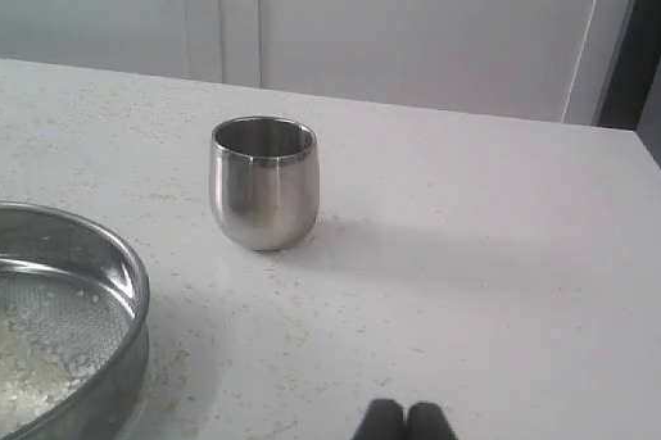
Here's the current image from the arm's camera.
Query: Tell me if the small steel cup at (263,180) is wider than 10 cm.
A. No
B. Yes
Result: A
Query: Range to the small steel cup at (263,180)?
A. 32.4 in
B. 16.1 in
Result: B
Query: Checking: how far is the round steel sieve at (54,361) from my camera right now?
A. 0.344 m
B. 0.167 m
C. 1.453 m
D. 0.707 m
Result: A
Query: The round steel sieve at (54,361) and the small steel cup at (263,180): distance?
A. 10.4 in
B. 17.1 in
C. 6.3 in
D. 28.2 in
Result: C
